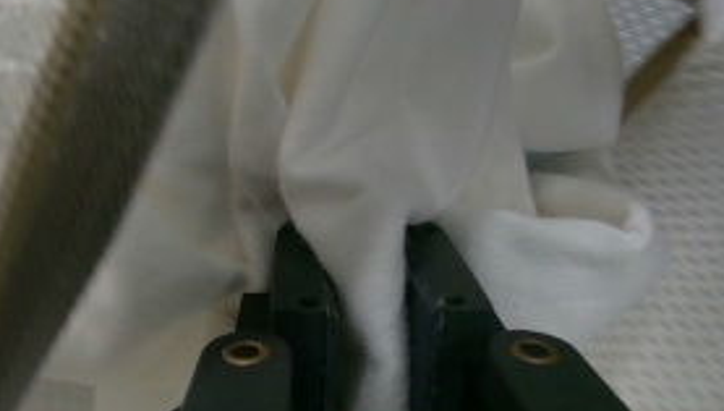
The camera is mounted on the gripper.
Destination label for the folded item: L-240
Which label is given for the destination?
The destination label is L-240.
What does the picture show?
A dark two-jawed gripper holds a bunched piece of white fabric above a pale textured surface, with a dark band crossing the left side.
At what distance from the camera does the spot at pixel 382,252 appear, in m? No need to be exact. Answer in JSON.
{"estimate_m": 0.09}
Taking depth into account, what's the distance between the spot at pixel 207,223 and the spot at pixel 197,106, in m? No need to be exact. Answer in JSON.
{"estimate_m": 0.02}
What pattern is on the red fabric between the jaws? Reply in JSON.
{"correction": "The fabric between the jaws is white, not red", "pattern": "none visible, it looks plain"}
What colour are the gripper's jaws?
The gripper's jaws are black.
How much extra distance from the camera does the spot at pixel 652,160 have compared with the spot at pixel 197,106, in m? No need to be exact. Answer in JSON.
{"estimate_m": 0.07}
What's the distance to the point located at 395,113 from the camera position, in m? No need to be exact. Answer in JSON.
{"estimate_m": 0.10}
